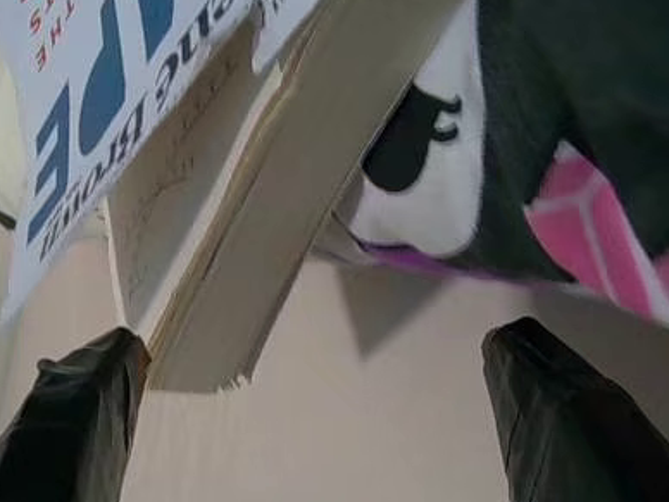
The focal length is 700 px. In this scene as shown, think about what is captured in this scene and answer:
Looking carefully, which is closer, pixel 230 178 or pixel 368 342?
pixel 230 178

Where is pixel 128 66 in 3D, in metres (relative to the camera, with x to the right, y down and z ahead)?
(-0.042, -0.037, 0.139)

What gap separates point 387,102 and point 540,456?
0.058 m

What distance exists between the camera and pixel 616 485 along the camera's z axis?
0.071 metres

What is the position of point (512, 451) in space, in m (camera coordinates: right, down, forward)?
(0.023, 0.027, 0.095)

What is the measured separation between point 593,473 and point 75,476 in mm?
53

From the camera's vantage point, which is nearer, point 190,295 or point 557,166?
point 557,166

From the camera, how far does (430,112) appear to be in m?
0.109

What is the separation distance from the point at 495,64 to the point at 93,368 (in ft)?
0.216

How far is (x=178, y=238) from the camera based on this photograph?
12.4 cm

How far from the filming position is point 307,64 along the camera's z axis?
10.4cm

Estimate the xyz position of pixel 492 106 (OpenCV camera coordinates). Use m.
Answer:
(0.021, -0.020, 0.098)

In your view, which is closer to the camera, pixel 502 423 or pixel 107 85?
pixel 502 423

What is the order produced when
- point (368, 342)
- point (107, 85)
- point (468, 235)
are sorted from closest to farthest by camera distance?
point (468, 235), point (107, 85), point (368, 342)

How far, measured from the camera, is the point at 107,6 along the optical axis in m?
0.153

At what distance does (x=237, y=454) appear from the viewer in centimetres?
22.2

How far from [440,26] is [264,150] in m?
0.032

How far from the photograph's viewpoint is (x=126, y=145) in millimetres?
127

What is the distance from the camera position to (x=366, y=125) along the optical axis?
0.380 feet

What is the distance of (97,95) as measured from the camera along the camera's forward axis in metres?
0.147

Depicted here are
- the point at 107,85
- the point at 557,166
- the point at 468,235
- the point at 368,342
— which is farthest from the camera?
the point at 368,342

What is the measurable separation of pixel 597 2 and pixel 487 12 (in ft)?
0.068
